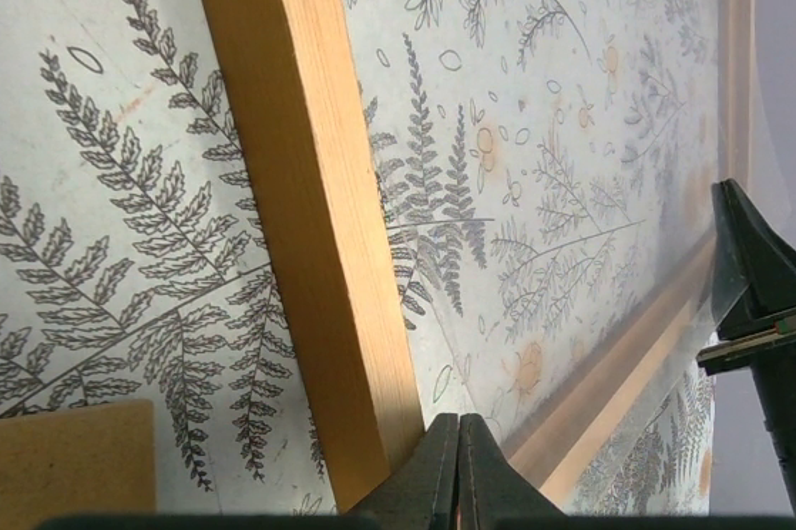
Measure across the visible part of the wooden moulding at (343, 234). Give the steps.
Real size ≈ 2.4 cm
Edges: (270, 253), (384, 225)
Apparent size = √((384 − 270)² + (253 − 225)²) = 117 px
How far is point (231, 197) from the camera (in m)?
0.118
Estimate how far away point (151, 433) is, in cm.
10.7
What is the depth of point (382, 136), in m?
0.152
